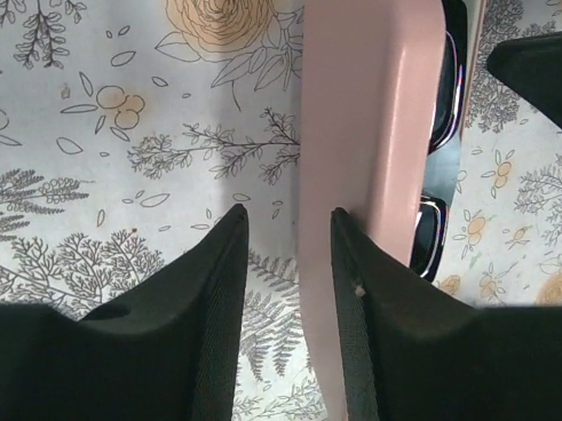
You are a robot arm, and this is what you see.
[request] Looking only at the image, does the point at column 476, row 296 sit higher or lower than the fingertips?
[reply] Lower
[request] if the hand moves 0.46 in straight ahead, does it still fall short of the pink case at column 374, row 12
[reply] Yes
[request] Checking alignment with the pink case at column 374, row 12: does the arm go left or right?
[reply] Right
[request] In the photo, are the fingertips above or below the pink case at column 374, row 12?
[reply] Below
